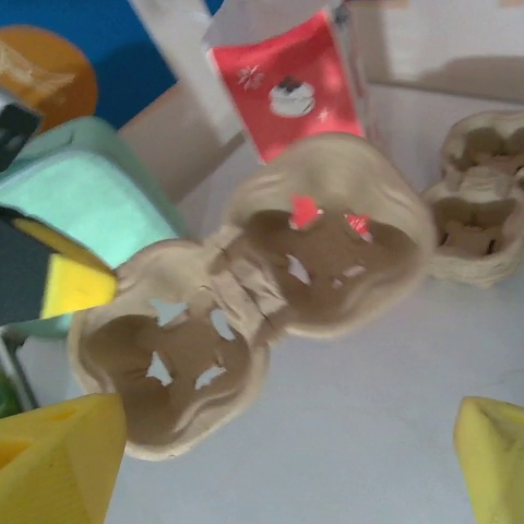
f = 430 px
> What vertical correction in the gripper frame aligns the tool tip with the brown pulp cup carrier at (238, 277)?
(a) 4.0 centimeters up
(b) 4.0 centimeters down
b
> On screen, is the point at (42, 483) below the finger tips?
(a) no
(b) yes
b
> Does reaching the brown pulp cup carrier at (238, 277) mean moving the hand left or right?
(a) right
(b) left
b
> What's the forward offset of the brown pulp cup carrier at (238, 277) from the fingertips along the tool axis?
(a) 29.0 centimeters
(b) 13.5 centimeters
b
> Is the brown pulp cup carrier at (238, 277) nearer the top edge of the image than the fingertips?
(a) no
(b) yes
b
